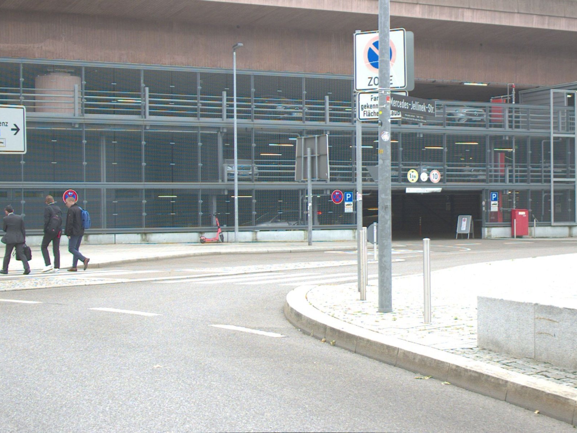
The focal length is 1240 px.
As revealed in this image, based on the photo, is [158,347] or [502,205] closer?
[158,347]

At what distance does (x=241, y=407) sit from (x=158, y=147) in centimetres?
4130

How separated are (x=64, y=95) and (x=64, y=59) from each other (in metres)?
5.47

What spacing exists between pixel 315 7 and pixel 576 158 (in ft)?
51.0

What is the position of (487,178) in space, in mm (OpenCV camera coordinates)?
(9439, -1782, 58480)

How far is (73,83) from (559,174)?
77.7 feet

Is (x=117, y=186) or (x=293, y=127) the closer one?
(x=117, y=186)

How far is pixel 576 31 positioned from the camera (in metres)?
63.3

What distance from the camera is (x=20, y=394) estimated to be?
9.87 meters

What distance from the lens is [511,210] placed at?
5915 cm

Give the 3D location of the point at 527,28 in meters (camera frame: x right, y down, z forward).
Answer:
(11.98, -9.37, 61.98)

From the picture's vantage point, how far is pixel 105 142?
4899cm

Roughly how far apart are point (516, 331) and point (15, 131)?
14585 millimetres

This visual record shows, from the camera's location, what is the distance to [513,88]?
217 ft

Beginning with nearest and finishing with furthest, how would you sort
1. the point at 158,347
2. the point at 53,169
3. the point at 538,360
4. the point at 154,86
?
the point at 538,360 → the point at 158,347 → the point at 53,169 → the point at 154,86

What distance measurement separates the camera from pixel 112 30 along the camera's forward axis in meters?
54.9

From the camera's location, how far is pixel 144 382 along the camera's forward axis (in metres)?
10.4

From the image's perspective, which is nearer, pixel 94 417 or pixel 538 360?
pixel 94 417

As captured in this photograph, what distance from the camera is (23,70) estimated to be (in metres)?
55.7

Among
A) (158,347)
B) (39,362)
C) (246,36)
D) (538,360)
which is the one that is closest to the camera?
(538,360)

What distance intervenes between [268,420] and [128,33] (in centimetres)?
4787

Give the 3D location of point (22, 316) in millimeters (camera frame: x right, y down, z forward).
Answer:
(-3488, 1308, 16247)

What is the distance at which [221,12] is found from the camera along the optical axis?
5547 cm
